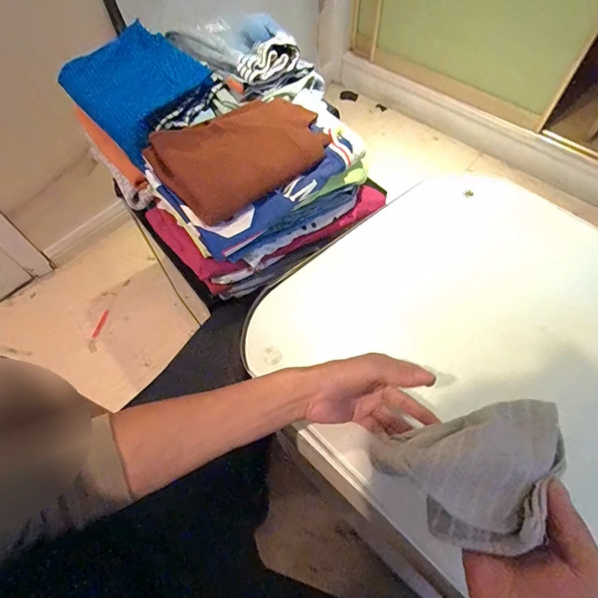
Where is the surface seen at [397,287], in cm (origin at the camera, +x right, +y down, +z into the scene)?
(15.6, -1.9, 60.7)

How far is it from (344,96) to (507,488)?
1.862 metres

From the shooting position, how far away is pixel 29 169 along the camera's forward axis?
1.054m

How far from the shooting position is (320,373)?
1.276 feet

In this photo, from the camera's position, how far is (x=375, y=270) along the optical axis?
61.1 centimetres

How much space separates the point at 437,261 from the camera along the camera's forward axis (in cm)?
61.4

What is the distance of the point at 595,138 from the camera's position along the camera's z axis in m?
1.352

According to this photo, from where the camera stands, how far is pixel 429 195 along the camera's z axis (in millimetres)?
647

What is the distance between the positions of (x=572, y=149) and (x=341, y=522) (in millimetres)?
1498

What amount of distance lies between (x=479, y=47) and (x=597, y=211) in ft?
2.475

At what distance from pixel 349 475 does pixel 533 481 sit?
0.215 meters

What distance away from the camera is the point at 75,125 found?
96.1cm

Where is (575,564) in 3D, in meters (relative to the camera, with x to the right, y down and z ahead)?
(0.190, 0.182, 0.261)

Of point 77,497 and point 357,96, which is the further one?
point 357,96

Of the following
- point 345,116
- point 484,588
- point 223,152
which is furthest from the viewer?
point 345,116

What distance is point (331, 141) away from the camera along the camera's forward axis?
1.860ft

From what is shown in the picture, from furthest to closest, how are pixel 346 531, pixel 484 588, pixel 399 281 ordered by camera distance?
pixel 346 531, pixel 399 281, pixel 484 588

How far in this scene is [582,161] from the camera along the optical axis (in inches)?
55.27

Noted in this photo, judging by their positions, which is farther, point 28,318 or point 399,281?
point 28,318

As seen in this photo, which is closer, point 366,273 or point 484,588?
point 484,588

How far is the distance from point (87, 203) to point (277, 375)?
3.639 ft

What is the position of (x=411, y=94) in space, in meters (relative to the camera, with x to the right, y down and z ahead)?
(0.487, -0.884, 1.647)

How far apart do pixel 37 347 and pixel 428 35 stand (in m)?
1.810
